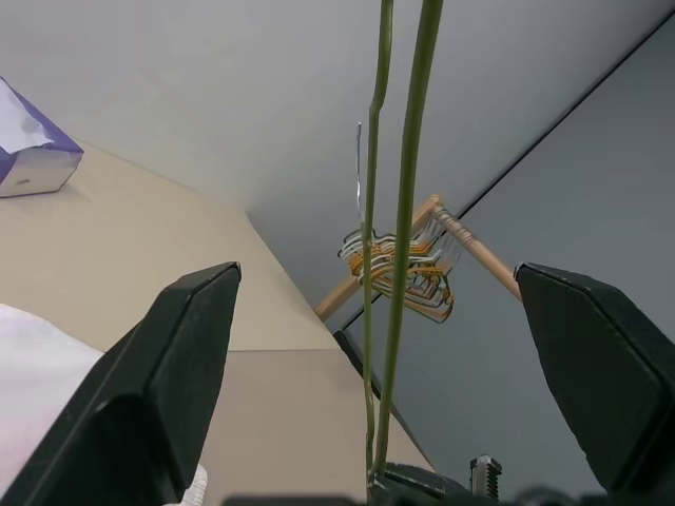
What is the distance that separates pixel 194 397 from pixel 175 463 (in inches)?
0.42

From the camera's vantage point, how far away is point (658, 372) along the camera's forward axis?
0.201 ft

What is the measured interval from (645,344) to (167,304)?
0.08 meters

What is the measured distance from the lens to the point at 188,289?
8.0cm

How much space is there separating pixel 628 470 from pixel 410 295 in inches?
28.70

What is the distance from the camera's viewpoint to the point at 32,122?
404 millimetres

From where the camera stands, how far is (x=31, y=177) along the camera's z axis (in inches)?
16.05

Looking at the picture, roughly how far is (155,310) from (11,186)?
427 mm

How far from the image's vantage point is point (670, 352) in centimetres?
6.4

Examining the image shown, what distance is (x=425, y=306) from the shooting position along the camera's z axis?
0.82 meters

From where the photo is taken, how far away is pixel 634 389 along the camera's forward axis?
65 millimetres

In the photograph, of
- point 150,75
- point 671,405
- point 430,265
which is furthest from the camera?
point 430,265

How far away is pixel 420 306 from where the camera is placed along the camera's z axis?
2.649 feet

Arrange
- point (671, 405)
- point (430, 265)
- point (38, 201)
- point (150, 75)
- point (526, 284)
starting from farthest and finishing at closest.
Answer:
point (430, 265) → point (150, 75) → point (38, 201) → point (526, 284) → point (671, 405)

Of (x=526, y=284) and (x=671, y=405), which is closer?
(x=671, y=405)

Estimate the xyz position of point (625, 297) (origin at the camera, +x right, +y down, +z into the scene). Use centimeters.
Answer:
(5.4, 0.7, 7.7)

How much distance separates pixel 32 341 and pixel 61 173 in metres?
0.24

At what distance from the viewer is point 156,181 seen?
0.71 meters

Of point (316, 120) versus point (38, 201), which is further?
point (316, 120)

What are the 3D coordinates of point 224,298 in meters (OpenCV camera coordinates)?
(-0.026, 0.009, 0.095)

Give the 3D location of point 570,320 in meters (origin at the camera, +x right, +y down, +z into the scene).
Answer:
(0.047, 0.013, 0.083)

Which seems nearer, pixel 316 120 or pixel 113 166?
pixel 113 166
